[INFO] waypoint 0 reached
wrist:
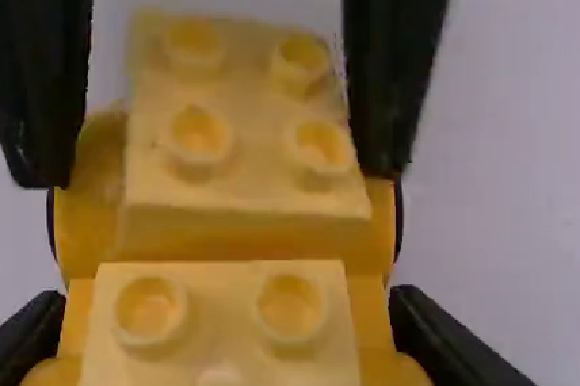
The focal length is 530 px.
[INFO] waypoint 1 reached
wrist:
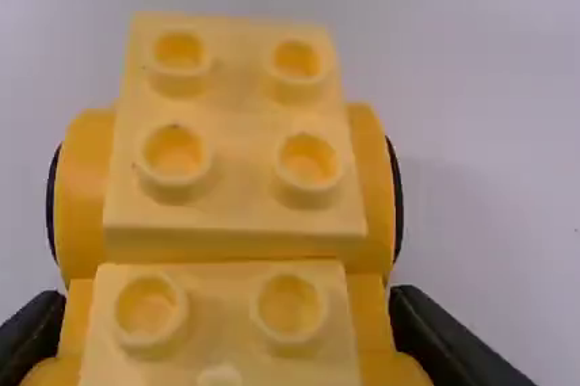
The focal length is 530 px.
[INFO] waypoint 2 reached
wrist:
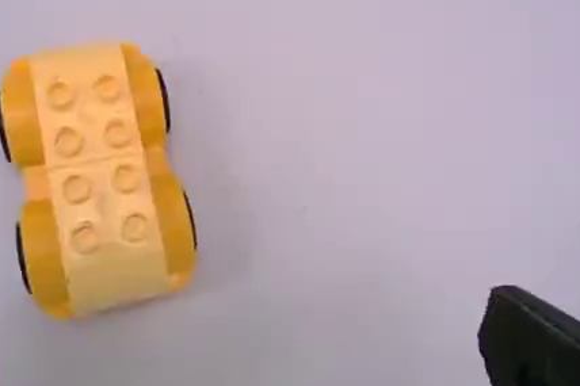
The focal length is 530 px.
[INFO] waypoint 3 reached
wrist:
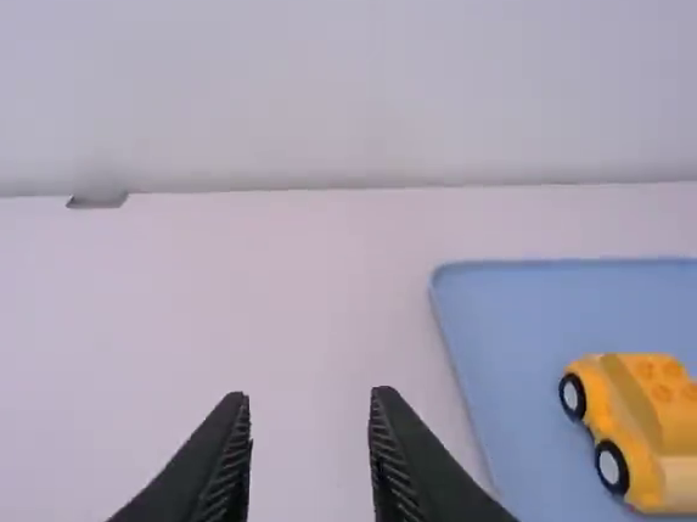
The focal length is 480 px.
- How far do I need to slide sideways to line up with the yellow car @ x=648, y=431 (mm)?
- right 185 mm
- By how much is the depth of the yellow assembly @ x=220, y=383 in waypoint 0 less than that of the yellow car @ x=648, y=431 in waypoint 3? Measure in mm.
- 198 mm
